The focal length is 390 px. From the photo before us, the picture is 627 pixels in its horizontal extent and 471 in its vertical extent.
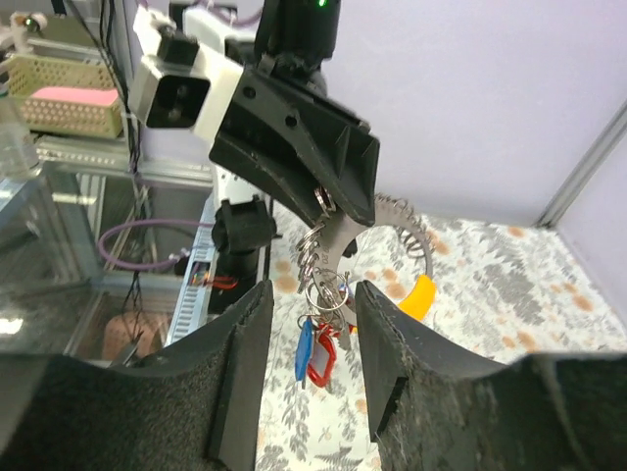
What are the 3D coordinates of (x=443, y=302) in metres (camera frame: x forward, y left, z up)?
(0.701, -0.231, -0.115)

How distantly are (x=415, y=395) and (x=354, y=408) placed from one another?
0.508 m

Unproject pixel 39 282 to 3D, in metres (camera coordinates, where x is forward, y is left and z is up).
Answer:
(0.651, 0.476, -0.072)

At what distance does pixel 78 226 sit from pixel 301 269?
723 millimetres

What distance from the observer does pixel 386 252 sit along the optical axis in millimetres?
770

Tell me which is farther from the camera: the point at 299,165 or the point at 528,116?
the point at 528,116

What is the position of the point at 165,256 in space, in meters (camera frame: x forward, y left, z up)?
(0.702, 0.279, -0.031)

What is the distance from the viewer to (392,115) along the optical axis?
80.2 cm

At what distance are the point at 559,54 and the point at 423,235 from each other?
681mm

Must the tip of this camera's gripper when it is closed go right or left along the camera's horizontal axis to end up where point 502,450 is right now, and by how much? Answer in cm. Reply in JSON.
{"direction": "right", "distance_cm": 2.0}

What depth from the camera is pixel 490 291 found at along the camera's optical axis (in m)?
0.745

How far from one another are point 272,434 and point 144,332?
32.6cm

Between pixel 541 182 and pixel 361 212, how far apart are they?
0.891 m

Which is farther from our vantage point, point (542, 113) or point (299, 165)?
point (542, 113)

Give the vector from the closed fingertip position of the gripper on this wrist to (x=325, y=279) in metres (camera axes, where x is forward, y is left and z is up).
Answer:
(0.053, -0.005, -0.002)

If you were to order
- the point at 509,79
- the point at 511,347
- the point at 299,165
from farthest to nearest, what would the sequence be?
the point at 509,79 → the point at 511,347 → the point at 299,165

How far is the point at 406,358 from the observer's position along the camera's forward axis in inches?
2.99

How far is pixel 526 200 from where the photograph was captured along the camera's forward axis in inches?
38.02

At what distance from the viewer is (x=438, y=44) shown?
0.709 m

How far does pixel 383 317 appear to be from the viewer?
0.338 feet

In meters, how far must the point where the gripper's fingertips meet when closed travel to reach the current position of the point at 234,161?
0.143

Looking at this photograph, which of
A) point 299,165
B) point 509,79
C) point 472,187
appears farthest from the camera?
point 472,187

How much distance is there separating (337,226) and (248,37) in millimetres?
295

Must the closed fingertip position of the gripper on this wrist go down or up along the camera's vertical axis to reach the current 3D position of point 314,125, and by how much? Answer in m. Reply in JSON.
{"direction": "up", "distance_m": 0.095}

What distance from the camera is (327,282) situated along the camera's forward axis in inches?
7.97

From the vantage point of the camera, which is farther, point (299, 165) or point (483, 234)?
point (483, 234)

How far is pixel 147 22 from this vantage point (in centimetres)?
23.7
